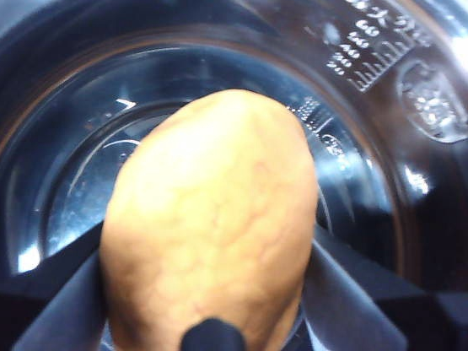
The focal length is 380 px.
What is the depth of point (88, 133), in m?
0.180
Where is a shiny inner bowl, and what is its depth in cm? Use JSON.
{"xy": [57, 158], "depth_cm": 17.9}
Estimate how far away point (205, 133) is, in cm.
11.0
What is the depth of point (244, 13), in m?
0.145
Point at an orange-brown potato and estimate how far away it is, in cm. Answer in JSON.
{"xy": [212, 216], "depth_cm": 10.4}
